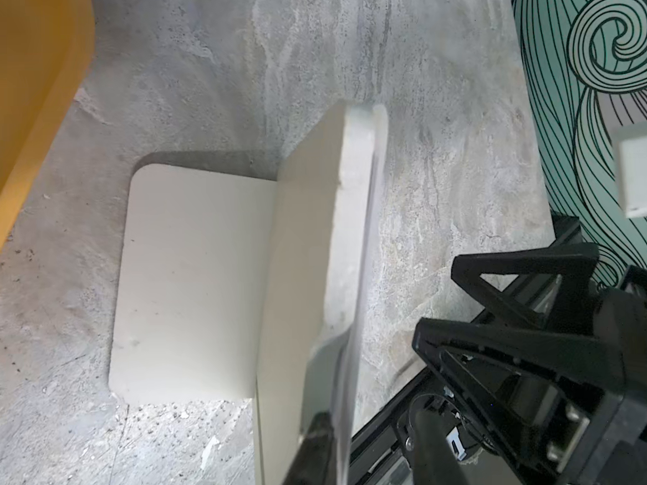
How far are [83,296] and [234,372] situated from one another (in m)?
0.11

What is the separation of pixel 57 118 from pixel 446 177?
330mm

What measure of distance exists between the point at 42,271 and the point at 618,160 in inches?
11.92

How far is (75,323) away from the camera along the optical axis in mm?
258

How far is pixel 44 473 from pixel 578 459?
29.6cm

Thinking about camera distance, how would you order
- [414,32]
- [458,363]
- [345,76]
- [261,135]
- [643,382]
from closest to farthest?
1. [643,382]
2. [458,363]
3. [261,135]
4. [345,76]
5. [414,32]

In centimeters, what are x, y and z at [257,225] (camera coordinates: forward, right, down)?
(30.0, -4.9, -1.3)

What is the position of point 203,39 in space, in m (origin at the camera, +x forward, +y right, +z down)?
(0.269, -0.083, -0.135)

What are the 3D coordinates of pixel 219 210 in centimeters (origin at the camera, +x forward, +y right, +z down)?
(28.7, -7.4, -2.3)

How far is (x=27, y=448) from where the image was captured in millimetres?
255

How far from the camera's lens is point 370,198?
0.331ft

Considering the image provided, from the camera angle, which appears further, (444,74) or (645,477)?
(444,74)

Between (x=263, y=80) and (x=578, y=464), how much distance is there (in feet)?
0.94

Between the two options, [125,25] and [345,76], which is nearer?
[125,25]

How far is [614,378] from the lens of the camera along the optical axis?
0.393 feet

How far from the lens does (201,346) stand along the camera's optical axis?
29.1cm

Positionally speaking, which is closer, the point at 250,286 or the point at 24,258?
the point at 24,258

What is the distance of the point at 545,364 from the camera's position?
0.14 m

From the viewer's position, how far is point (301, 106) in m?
0.31

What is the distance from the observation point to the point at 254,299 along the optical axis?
30.6 cm

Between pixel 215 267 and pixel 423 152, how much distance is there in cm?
22.8

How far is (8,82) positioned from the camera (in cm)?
22.5

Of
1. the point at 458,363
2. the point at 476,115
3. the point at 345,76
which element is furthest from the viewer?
the point at 476,115
